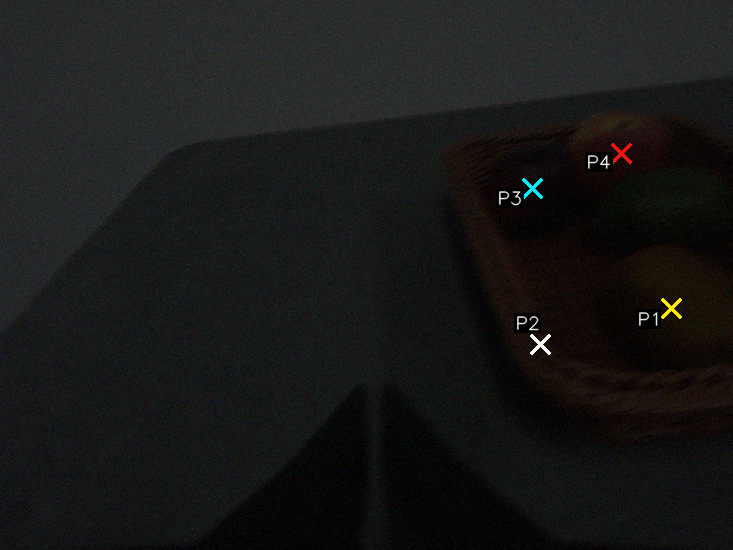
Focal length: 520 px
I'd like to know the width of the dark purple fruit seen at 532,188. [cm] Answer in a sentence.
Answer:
To grasp the dark purple fruit seen at 532,188, the gripper must open about 6.0 cm.
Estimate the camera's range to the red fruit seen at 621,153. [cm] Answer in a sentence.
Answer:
From the lens, the red fruit seen at 621,153 is about 35.2 cm away.
